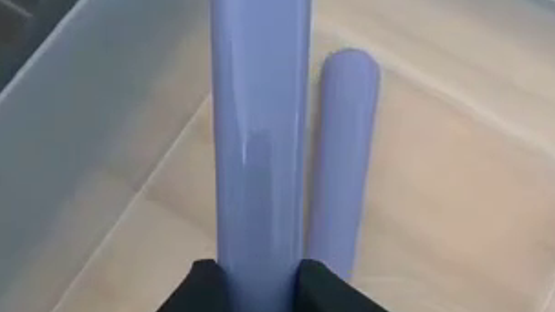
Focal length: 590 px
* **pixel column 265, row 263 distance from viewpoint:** 0.098 m
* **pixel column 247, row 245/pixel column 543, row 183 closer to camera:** Pixel column 247, row 245
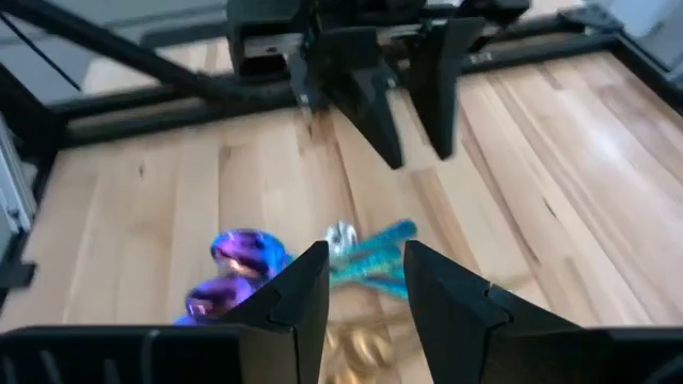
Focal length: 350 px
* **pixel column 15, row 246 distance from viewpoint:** 0.342 m
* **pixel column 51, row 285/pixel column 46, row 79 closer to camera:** Pixel column 51, row 285
